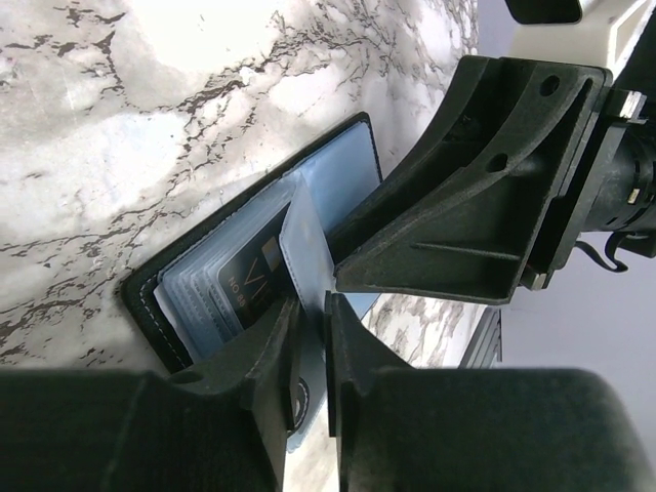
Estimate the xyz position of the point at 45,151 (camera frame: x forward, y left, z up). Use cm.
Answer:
(9.8, 7.0, 2.5)

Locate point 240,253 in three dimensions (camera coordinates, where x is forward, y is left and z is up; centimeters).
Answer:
(12.8, 2.9, -0.1)

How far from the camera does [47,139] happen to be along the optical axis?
0.098 meters

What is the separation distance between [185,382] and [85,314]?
57mm

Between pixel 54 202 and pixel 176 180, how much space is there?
0.121 ft

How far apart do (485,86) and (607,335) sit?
47.5 cm

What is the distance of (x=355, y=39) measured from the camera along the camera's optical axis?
0.710ft

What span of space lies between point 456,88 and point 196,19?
12.0cm

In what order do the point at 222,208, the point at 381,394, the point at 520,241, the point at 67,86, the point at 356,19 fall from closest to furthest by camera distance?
1. the point at 381,394
2. the point at 67,86
3. the point at 222,208
4. the point at 520,241
5. the point at 356,19

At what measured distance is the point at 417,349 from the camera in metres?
0.331

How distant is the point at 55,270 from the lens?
3.99 inches

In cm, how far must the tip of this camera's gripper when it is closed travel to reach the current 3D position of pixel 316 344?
1.7

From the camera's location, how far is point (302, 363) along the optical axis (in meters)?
0.145

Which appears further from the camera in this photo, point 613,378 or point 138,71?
point 613,378

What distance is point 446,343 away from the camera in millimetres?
400

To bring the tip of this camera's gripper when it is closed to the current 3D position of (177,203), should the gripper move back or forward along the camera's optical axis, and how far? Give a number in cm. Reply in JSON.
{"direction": "back", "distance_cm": 1.9}

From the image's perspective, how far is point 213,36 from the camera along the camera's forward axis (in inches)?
5.42

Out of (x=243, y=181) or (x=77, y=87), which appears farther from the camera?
(x=243, y=181)

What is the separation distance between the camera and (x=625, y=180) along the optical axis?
0.602 ft

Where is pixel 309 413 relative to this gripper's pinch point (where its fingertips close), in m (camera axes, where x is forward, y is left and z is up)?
(0.006, 0.002, -0.044)

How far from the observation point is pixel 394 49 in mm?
258

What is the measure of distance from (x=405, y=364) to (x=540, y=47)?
171 mm

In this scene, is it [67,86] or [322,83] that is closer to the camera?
[67,86]

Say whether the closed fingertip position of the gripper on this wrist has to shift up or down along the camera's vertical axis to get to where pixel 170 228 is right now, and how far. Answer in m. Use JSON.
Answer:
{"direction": "up", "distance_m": 0.026}

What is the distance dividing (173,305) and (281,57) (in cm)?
11.2

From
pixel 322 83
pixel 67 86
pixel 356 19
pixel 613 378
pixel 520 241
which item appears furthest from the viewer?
pixel 613 378

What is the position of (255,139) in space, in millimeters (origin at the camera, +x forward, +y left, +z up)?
(158, 30, 44)
